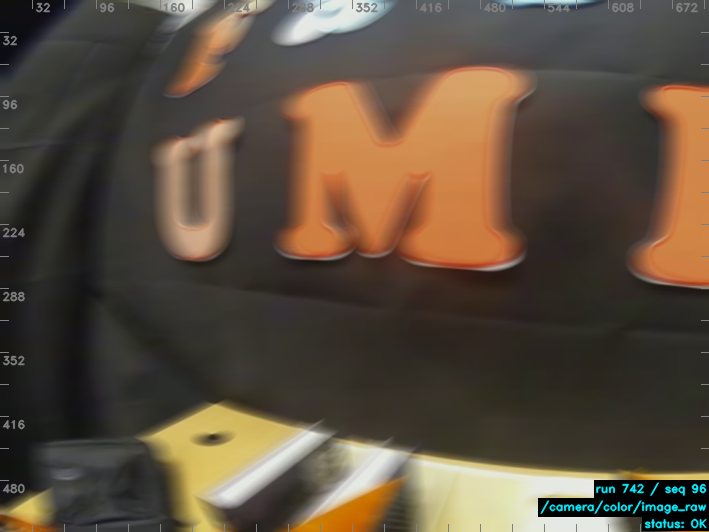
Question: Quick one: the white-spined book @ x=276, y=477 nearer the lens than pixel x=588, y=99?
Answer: yes

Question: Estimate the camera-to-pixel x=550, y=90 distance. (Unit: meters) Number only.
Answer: 0.404

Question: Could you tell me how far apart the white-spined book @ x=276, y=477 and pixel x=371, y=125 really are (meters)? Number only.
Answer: 0.489

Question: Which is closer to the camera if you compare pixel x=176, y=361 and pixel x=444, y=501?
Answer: pixel x=444, y=501

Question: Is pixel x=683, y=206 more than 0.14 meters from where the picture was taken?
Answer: yes

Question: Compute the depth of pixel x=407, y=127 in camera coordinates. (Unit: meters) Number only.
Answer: 0.505

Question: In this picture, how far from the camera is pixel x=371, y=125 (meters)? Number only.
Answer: 0.533

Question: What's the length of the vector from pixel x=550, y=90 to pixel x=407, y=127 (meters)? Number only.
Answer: 0.192

